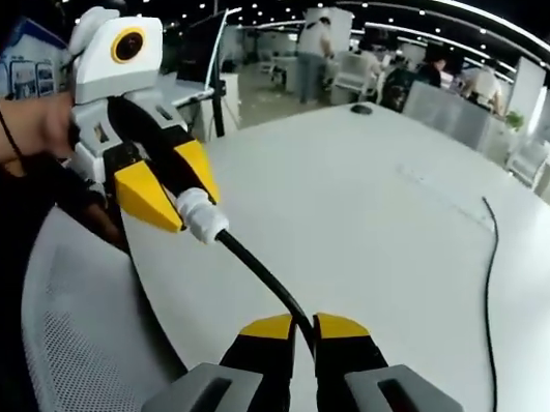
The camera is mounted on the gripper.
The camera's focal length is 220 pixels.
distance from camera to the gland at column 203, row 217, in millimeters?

108 millimeters

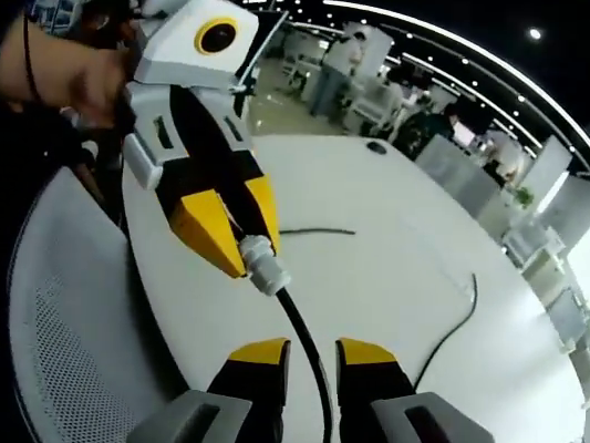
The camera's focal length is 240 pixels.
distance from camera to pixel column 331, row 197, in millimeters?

564 millimeters

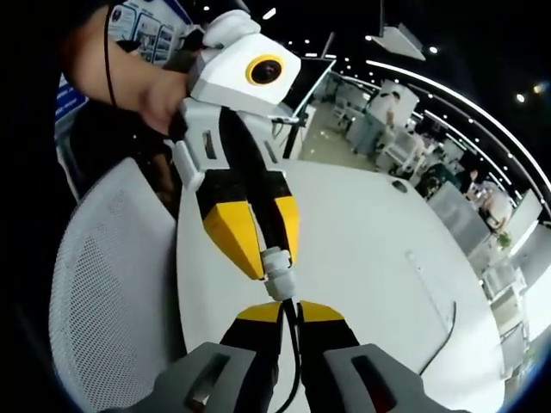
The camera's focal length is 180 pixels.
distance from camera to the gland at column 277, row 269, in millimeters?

106 millimeters

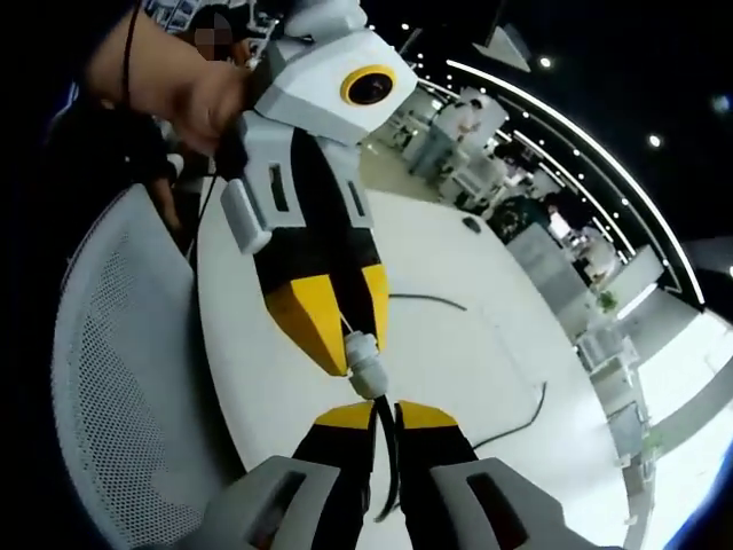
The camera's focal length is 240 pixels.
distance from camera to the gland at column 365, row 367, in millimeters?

108 millimeters

